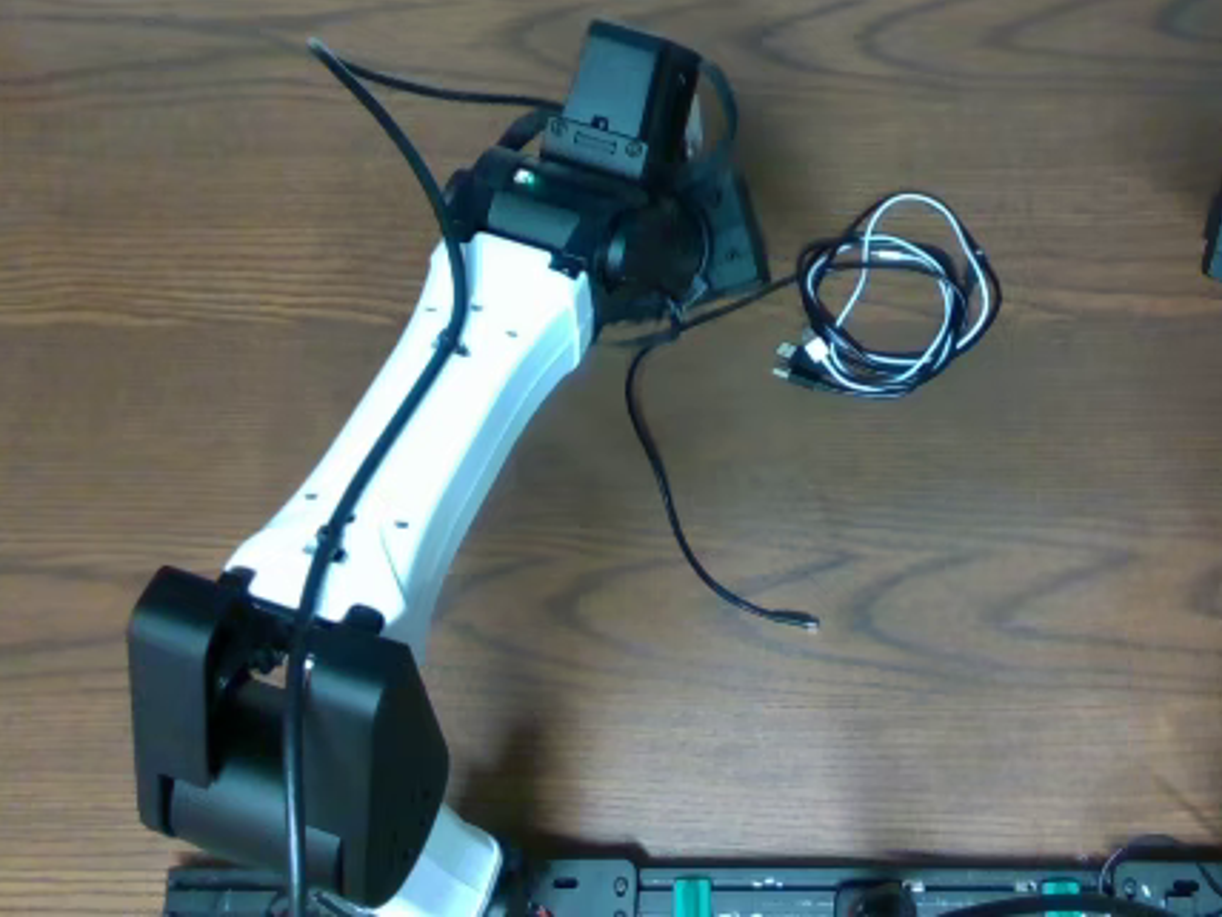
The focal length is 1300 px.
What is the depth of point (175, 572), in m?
0.436
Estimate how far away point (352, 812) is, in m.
0.438
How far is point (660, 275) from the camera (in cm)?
67.2
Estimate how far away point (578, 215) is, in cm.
54.7
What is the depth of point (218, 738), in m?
0.464
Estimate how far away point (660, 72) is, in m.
0.613
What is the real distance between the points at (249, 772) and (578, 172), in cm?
27.3
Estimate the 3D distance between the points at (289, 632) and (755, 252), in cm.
34.4
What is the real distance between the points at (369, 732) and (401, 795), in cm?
5.2
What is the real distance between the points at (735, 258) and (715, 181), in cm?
4.4
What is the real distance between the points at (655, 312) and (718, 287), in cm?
4.3
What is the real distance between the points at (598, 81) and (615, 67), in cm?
1.0
